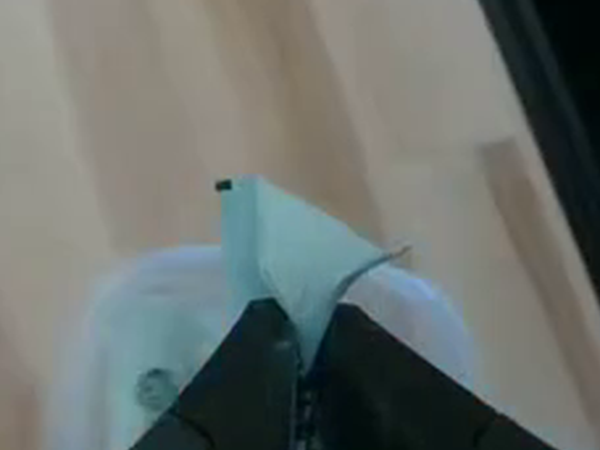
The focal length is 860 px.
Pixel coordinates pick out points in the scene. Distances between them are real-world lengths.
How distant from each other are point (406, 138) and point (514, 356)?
7.8 centimetres

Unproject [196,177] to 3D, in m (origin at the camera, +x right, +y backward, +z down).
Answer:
(-0.031, -0.253, -0.014)

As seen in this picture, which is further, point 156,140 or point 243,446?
point 156,140

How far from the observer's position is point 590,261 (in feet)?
0.944

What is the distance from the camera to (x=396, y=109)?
0.955 ft

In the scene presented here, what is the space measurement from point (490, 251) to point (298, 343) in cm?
20.1

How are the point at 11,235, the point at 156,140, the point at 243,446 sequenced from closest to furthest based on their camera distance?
1. the point at 243,446
2. the point at 11,235
3. the point at 156,140

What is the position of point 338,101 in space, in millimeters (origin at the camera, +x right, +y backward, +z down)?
(12, -283, -41)

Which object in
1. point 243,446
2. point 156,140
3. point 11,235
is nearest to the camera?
point 243,446

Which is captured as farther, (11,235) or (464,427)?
(11,235)

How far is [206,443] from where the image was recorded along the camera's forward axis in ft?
0.227

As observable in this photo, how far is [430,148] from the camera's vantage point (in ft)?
0.956

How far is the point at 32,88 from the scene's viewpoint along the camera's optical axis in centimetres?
24.0

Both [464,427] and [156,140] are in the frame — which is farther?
[156,140]

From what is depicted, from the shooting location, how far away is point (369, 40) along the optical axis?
0.970 ft

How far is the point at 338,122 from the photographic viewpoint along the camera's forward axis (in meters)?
0.280

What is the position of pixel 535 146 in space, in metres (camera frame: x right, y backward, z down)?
(0.082, -0.307, -0.028)

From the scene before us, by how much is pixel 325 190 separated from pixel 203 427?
7.89 inches

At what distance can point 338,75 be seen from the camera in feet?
0.939

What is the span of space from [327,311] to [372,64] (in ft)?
0.653

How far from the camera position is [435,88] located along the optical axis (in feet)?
0.986

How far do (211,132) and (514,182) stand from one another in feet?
0.357
